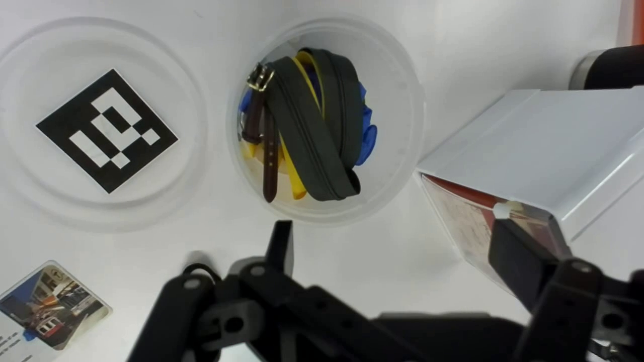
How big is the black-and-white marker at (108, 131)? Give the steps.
Actual size ~ 5.8 cm
Opposite edges: (75, 161), (143, 100)
Size in pixels = sqrt((143 - 75)**2 + (161 - 100)**2) = 91 px
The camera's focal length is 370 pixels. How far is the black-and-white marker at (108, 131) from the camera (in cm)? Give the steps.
Distance = focal length * actual size / size in pixels = 370 * 5.8 / 91 = 23.6 cm
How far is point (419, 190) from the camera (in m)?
0.328
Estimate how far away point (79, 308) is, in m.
0.258
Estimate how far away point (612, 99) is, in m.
0.242
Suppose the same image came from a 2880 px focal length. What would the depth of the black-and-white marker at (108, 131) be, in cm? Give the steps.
Distance = focal length * actual size / size in pixels = 2880 * 5.8 / 91 = 183.6 cm
